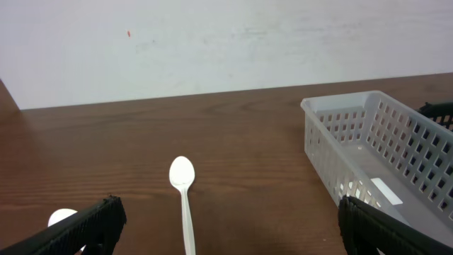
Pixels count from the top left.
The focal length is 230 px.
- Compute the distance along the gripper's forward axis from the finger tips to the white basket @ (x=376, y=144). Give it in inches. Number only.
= 9.2
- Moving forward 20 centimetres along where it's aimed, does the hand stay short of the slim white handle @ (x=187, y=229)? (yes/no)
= no
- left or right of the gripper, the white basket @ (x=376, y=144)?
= right
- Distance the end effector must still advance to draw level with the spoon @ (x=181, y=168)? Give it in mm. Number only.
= 224
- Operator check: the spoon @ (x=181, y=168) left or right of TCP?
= left
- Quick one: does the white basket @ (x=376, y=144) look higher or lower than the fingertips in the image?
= higher
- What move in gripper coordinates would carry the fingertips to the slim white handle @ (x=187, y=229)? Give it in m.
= left: 0.048, down: 0.157, forward: 0.122
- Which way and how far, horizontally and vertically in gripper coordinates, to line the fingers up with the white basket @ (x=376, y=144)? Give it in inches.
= right: 9.0, down: 4.2
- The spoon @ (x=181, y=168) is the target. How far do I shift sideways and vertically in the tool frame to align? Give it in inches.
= left: 2.9, down: 5.7
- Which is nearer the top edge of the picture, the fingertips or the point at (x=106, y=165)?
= the point at (x=106, y=165)
